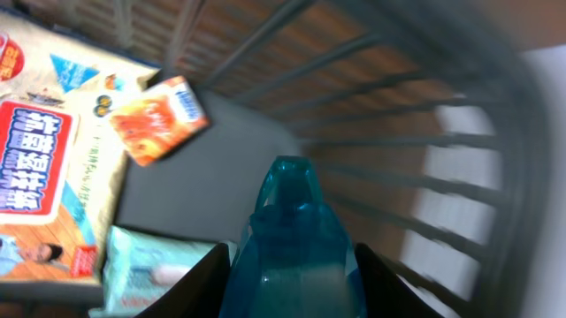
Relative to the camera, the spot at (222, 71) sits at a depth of twenty-three centimetres.
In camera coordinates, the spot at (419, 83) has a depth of seventeen centimetres.
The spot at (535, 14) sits thirty-three centimetres from the camera.
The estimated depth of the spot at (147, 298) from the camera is twenty-seven centimetres.
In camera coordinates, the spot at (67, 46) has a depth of twenty-three centimetres.
